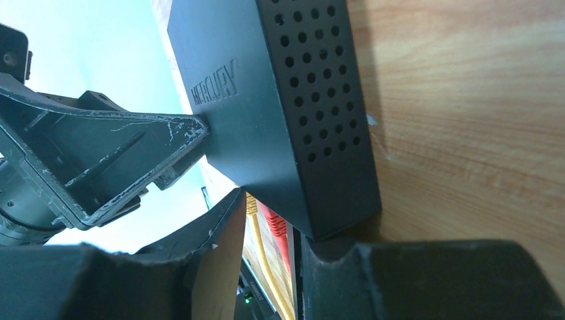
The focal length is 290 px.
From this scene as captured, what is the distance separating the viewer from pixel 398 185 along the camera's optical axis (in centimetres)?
7.9

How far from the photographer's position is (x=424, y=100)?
0.06 meters

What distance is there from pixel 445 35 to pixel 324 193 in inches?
1.85

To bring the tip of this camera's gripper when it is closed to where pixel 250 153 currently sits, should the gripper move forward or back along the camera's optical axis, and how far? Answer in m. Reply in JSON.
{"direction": "back", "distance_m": 0.038}

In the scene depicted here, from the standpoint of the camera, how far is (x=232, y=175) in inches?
6.09

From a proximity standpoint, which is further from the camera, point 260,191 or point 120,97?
point 120,97

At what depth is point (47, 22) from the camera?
41.7cm

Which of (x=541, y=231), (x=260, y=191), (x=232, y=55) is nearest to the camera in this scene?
(x=541, y=231)

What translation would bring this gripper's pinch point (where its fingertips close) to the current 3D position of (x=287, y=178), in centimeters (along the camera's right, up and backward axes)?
(0.8, 1.2, 6.3)

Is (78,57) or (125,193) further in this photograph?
(78,57)

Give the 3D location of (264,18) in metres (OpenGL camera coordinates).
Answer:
(-0.003, 0.033, -0.067)

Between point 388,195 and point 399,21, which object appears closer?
point 399,21

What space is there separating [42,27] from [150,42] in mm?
146

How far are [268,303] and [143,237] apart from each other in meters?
0.36

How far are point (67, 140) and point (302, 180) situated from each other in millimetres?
153

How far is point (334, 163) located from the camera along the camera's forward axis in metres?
0.08

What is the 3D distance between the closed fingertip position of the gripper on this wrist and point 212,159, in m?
0.06

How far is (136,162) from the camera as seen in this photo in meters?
0.16

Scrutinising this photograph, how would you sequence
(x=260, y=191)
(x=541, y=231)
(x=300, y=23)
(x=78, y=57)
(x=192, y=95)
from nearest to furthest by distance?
(x=541, y=231) < (x=300, y=23) < (x=260, y=191) < (x=192, y=95) < (x=78, y=57)

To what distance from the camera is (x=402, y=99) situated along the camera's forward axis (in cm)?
6.8

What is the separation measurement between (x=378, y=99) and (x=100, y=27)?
517 mm

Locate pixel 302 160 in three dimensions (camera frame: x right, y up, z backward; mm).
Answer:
(6, -1, -77)

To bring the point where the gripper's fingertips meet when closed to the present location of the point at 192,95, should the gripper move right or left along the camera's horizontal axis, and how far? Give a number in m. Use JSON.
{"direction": "left", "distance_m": 0.048}

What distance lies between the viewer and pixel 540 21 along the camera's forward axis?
0.04m

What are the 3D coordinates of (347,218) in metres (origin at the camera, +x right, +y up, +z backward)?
(0.020, -0.018, -0.085)

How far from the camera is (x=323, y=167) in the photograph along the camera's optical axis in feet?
0.26

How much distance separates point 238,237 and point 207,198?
50.3 cm
